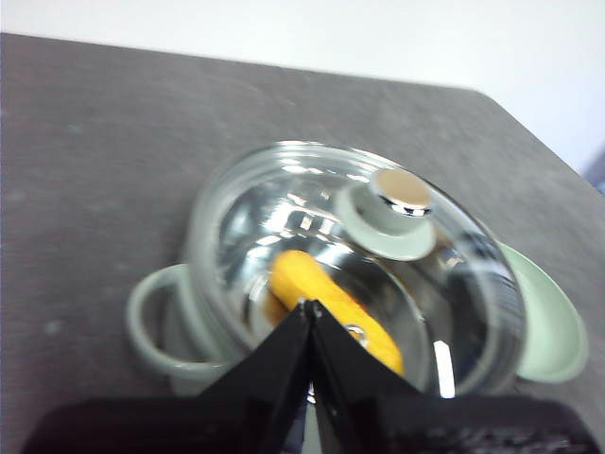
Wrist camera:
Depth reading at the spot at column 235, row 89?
0.683 meters

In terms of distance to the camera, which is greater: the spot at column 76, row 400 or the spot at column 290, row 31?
the spot at column 290, row 31

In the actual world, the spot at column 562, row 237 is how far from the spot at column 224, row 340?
0.628 meters

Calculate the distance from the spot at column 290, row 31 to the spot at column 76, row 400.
0.666 meters

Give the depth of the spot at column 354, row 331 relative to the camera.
0.314 meters

